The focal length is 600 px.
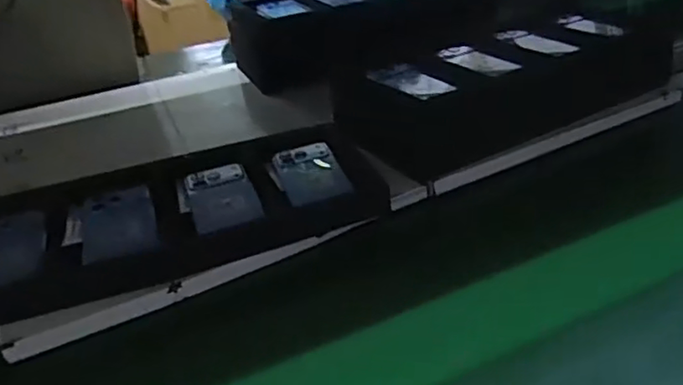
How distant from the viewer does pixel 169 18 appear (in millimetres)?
2368

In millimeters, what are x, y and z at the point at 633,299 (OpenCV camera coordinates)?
(267, 97, 517)

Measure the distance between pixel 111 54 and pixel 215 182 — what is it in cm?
67.6

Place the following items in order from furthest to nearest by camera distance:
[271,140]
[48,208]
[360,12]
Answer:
1. [360,12]
2. [271,140]
3. [48,208]

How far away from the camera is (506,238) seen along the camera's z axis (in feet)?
2.654

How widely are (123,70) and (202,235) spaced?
78.4cm

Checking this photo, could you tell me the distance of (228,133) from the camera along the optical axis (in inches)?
49.07

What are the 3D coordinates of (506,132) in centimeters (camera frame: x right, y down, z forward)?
(24.2, -8.8, 86.1)

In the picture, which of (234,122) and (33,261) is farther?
(234,122)

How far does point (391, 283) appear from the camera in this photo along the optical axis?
31.25 inches

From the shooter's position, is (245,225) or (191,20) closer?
(245,225)

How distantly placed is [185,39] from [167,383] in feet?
6.394

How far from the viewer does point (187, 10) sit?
2.375 meters

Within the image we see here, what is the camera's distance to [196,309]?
70.9cm

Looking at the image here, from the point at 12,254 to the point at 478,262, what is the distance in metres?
0.551

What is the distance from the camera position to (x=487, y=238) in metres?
0.806

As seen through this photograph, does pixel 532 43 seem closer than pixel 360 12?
Yes

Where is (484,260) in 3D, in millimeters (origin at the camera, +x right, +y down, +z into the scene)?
(199, 94, 810)

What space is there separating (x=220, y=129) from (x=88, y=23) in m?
0.324

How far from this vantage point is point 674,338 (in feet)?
1.540

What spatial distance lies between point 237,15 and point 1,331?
764 mm

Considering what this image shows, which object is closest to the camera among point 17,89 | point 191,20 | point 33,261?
point 33,261

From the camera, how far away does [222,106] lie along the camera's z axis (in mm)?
1240
